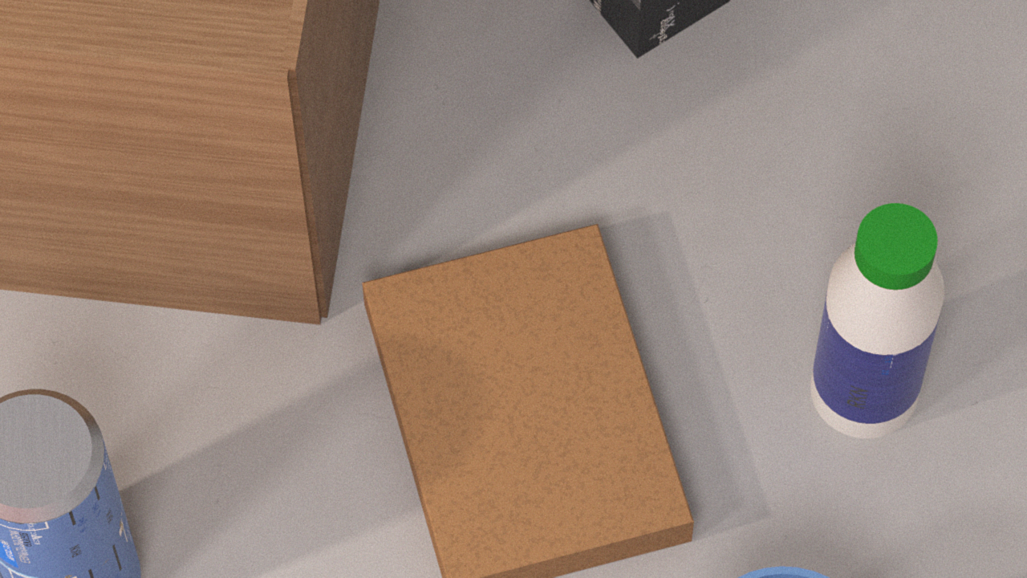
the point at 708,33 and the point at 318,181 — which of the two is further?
the point at 708,33

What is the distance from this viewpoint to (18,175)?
128.6cm

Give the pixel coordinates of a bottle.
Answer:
[878, 323]

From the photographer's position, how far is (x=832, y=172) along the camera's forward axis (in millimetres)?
1405

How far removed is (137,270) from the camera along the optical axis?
135.0 centimetres

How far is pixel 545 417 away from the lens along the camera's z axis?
1332 millimetres

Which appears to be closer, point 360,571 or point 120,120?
point 120,120

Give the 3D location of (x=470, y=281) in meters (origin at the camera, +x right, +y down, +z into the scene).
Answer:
(-0.018, -0.003, 1.358)

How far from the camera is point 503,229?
1394mm

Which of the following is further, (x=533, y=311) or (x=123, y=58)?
(x=533, y=311)

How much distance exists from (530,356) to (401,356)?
0.05 meters

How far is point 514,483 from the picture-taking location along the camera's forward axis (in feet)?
4.33

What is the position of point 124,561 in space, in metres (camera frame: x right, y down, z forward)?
(-0.150, 0.105, 1.282)

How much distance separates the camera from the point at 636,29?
1409mm

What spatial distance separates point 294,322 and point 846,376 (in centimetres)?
23.3

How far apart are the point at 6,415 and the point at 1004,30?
482mm

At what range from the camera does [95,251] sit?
52.70 inches

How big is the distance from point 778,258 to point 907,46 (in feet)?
0.39
